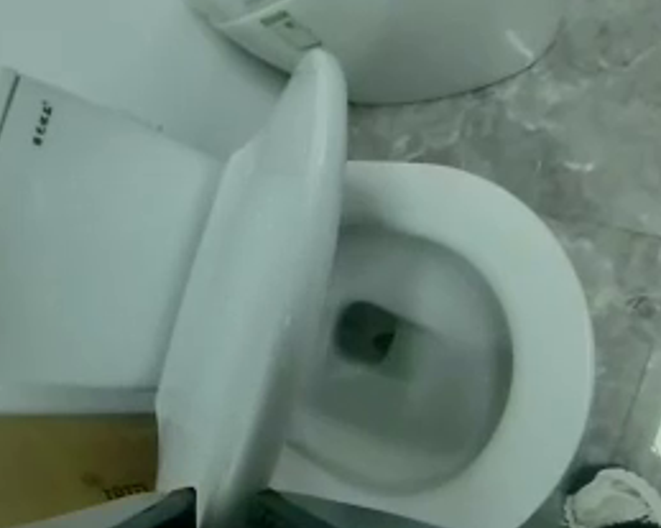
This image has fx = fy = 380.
Camera-to-point at (422,131) range? Use a full sentence. -> Looking through the camera, the point at (422,131) is about 0.834 metres away.
Tell me how far into the scene the open bowl at (544,350) sits, measured from the camera. Use a full sentence. -> The open bowl at (544,350) is at a depth of 0.251 metres.
Determine whether the point at (100,200) is positioned at a distance of less than 0.2 metres from the camera. -> No.
Which has more distance from the camera: the point at (504,424) or the brown cardboard box at (44,452)? Use a full sentence. -> Seen from the camera, of the brown cardboard box at (44,452) and the point at (504,424) the further one is the brown cardboard box at (44,452).
Could you check which is nearer to the camera, the point at (284,49) or the point at (356,11)? Use a full sentence. -> The point at (284,49) and the point at (356,11) differ in depth, and the closer of them is the point at (356,11).
Please tell me the depth of the point at (14,516) as seen from the camera. Use a full sentence. -> In camera coordinates, the point at (14,516) has a depth of 0.315 metres.
